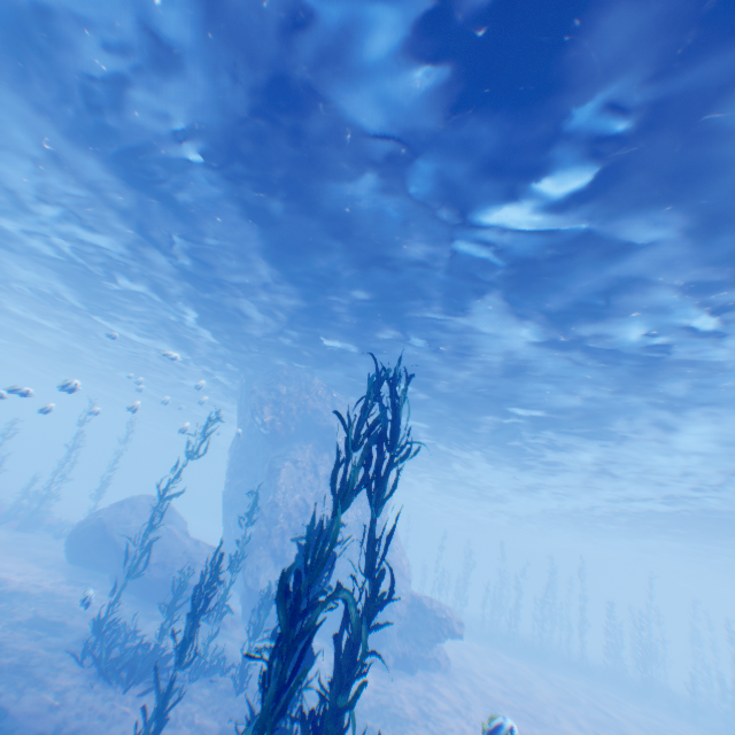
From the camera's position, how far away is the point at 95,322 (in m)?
24.3

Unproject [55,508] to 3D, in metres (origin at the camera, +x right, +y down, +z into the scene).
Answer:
(-27.97, 12.62, 32.97)

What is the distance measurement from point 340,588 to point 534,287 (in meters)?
9.67

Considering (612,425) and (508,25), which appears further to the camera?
(612,425)

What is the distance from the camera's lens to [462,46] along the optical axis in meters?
6.36

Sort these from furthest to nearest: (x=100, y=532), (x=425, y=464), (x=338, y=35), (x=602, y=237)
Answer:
(x=425, y=464), (x=100, y=532), (x=602, y=237), (x=338, y=35)

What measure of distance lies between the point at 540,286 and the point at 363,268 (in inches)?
217

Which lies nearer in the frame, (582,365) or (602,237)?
(602,237)

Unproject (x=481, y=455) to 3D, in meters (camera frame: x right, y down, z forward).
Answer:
(8.70, 6.69, 27.98)

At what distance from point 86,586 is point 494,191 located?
21.2 m

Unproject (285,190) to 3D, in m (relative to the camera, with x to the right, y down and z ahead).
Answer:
(-2.28, -4.93, 10.20)

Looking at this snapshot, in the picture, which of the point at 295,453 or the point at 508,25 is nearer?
the point at 508,25

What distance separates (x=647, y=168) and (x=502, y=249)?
3.40 meters

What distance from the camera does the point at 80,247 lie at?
16047mm

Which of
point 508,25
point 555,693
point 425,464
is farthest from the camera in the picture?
point 425,464

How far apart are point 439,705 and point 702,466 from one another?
1742 cm

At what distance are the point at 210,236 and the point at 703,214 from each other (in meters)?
13.7

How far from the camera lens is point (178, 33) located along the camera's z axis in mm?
7383

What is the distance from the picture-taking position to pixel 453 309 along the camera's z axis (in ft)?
42.5

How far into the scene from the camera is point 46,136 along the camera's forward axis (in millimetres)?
10781

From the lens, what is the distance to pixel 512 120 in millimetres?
7168

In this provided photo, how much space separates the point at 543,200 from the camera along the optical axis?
333 inches

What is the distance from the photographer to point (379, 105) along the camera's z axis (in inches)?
298
